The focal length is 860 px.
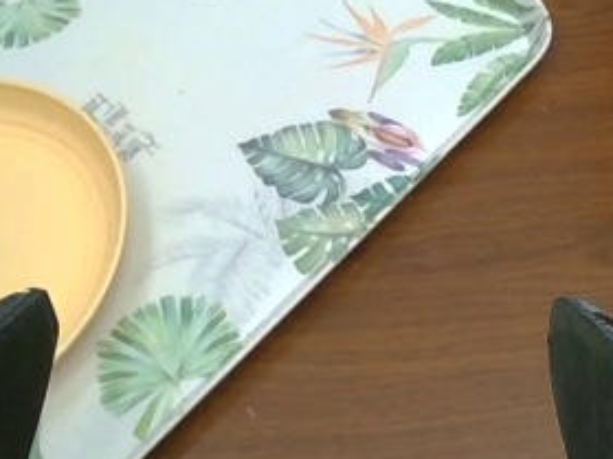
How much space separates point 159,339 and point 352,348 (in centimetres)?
9.4

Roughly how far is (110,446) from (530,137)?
273 millimetres

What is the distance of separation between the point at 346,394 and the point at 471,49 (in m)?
0.225

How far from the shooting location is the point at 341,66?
0.504 m

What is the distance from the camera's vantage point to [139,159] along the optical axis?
47.7cm

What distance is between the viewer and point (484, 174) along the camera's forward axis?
1.524 feet

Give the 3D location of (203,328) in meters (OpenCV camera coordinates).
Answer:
(-0.050, 0.048, 0.423)

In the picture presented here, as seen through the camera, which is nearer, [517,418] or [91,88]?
[517,418]

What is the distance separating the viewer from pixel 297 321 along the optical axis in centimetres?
42.8

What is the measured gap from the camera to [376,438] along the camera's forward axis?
1.299 ft

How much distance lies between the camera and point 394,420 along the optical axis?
0.400 metres

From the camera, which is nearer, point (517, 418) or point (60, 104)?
point (517, 418)

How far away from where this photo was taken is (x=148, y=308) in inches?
16.94

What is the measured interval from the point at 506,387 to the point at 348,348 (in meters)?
0.077

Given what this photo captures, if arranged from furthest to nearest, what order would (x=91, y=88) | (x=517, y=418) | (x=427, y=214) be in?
(x=91, y=88)
(x=427, y=214)
(x=517, y=418)

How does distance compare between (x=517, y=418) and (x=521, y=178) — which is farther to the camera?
(x=521, y=178)

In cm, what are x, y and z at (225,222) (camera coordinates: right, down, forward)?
(-4.2, -0.4, 45.2)

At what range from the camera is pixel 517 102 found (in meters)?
0.488

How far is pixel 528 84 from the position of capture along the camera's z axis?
495mm

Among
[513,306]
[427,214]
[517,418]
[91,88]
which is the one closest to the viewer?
[517,418]

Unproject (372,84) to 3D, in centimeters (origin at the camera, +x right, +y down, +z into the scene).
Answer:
(3.9, -8.5, 49.5)

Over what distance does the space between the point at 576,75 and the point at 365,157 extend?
13.9cm

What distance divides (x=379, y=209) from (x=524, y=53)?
0.141 metres
